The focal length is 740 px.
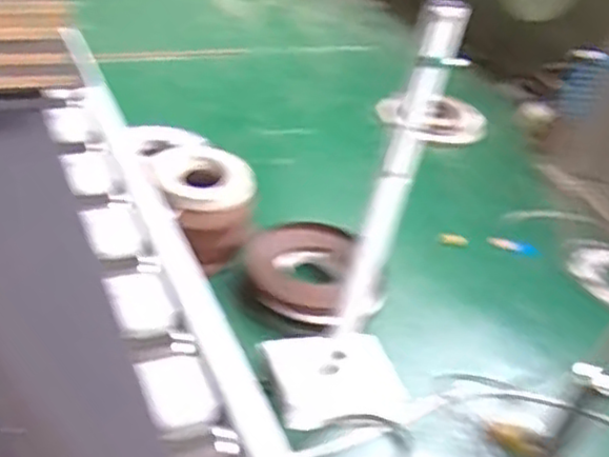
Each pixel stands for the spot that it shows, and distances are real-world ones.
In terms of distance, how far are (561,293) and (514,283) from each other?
146 mm

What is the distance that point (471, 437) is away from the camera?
6.424 feet

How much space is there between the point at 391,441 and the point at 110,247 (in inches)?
41.69

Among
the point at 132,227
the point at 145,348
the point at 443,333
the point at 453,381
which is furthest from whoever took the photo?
the point at 443,333

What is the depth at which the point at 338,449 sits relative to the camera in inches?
71.75

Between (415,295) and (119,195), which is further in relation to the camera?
(415,295)

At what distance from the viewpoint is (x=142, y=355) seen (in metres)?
0.95

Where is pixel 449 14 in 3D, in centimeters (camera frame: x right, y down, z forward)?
(28.2, -41.8, 146.6)

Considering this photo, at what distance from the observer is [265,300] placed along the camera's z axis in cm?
206.5

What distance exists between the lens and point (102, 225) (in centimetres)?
114.3

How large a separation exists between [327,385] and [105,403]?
118.6cm

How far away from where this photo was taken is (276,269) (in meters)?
2.28

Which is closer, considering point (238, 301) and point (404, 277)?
point (238, 301)

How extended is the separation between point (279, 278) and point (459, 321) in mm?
656

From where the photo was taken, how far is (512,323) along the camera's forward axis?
8.073 feet

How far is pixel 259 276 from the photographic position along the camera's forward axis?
2.27 meters

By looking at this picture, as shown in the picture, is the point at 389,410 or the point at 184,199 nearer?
the point at 389,410

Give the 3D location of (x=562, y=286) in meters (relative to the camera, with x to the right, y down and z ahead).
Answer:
(0.829, 0.188, 2.478)

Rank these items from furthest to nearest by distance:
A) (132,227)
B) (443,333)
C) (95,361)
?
(443,333) > (132,227) > (95,361)

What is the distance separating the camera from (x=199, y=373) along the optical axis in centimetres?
93.1

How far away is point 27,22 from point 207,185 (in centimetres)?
106.4

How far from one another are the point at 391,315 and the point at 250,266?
1.937 ft

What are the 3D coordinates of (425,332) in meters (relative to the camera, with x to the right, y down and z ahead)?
(0.402, 0.347, 2.531)
